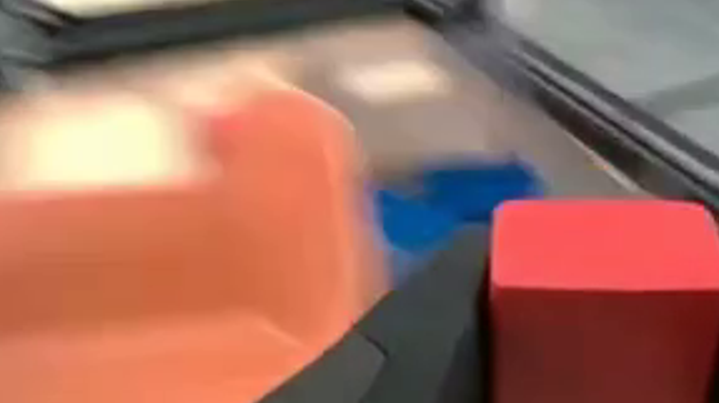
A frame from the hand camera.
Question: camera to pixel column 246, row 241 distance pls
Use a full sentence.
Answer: From the viewpoint of this photo, pixel column 246, row 241 is 0.363 m away.

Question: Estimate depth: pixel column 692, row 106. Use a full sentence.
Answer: Along the camera's viewing axis, pixel column 692, row 106 is 2.448 m out.

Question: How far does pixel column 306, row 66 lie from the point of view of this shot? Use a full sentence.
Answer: From the look of it, pixel column 306, row 66 is 0.659 m from the camera.

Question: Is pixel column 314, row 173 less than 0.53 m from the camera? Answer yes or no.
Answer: yes

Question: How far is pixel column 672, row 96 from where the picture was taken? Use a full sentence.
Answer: Pixel column 672, row 96 lies at roughly 2.489 m from the camera.

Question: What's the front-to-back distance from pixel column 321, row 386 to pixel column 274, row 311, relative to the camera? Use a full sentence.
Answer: From the camera, pixel column 274, row 311 is more distant than pixel column 321, row 386 by 0.308 m.

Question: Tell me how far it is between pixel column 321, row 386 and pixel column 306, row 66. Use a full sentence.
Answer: The estimated distance from pixel column 306, row 66 to pixel column 321, row 386 is 0.605 m.

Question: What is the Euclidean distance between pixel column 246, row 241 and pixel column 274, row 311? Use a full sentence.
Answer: Measured in 3D, the distance from pixel column 246, row 241 to pixel column 274, row 311 is 0.036 m.

